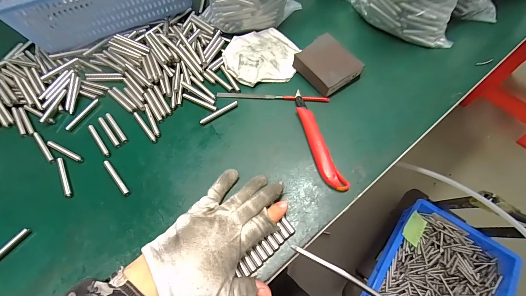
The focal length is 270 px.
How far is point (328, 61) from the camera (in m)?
0.368
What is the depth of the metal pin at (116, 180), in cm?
33.2
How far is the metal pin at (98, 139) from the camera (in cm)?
35.5
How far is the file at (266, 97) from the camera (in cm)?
38.1
